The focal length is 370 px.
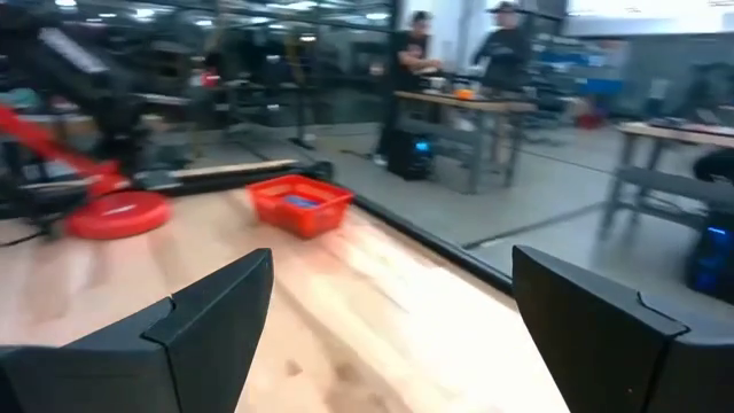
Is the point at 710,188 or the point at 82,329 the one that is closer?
the point at 82,329

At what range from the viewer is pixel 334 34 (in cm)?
482.6

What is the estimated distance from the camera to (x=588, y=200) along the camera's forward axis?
353.4 cm

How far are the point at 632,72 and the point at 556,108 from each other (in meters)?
0.91

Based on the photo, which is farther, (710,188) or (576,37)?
(576,37)

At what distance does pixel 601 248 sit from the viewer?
257.5cm

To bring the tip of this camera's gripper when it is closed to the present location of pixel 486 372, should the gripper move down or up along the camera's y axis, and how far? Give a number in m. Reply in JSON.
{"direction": "down", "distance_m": 0.140}

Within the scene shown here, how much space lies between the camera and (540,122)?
16.763 feet

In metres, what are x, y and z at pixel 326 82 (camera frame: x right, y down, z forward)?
(-0.504, -1.600, 4.938)

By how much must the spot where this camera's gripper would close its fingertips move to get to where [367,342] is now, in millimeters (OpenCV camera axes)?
(-8, 122, 269)

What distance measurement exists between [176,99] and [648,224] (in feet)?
11.84

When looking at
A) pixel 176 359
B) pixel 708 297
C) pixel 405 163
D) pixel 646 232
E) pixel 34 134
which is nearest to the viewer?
pixel 176 359

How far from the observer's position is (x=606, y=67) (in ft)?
15.28

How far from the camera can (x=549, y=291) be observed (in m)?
0.09

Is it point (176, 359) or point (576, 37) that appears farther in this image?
point (576, 37)

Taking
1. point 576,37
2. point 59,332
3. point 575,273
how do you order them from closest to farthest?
point 575,273 → point 59,332 → point 576,37

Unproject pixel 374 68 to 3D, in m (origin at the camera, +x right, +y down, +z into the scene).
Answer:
(0.137, -1.865, 5.165)

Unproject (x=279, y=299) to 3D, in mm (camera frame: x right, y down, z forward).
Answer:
(-99, 112, 436)

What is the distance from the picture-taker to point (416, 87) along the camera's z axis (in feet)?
11.99

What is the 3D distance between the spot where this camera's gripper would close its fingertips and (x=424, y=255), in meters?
0.46

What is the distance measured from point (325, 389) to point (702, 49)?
5627 mm

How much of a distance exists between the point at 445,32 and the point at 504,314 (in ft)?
16.18

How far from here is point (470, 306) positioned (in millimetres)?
446

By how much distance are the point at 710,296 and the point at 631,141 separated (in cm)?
103.4

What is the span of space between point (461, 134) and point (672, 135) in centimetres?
162.7

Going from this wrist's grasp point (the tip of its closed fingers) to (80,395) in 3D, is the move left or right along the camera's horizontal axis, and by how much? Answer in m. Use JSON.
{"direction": "left", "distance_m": 0.044}

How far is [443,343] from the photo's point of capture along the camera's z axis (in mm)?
383
